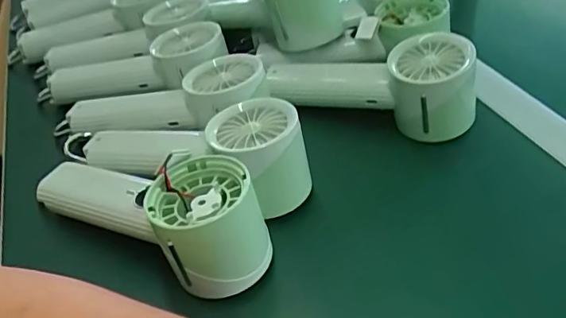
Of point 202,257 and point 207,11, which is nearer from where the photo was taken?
point 202,257

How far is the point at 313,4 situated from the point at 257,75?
0.122 metres

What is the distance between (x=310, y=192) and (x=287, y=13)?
0.170 meters

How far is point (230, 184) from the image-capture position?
0.306 m

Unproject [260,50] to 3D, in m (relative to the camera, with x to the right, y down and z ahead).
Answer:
(-0.021, -0.100, 0.466)

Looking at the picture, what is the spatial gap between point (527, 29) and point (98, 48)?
98.4cm

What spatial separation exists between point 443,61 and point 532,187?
11.3 centimetres

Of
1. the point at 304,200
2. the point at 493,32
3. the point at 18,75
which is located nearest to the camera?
the point at 304,200

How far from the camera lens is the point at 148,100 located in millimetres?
428

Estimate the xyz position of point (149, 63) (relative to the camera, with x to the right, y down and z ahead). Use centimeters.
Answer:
(-12.2, -8.7, 46.1)

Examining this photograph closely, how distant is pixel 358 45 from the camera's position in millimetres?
445

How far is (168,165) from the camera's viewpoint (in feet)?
1.029

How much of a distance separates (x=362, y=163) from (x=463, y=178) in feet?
0.263

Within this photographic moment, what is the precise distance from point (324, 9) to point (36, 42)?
35.6 centimetres

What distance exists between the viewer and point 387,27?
0.435 metres

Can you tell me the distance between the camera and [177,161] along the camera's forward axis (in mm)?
314

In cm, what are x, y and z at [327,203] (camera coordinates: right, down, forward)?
(3.3, 3.3, 37.7)

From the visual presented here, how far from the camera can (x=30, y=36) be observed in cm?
58.6

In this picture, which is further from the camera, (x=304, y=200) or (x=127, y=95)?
(x=127, y=95)

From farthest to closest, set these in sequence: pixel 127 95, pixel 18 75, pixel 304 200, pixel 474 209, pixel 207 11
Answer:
pixel 18 75
pixel 207 11
pixel 127 95
pixel 474 209
pixel 304 200

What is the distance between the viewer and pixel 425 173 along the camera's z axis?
1.343 feet

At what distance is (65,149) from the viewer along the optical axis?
1.345 feet
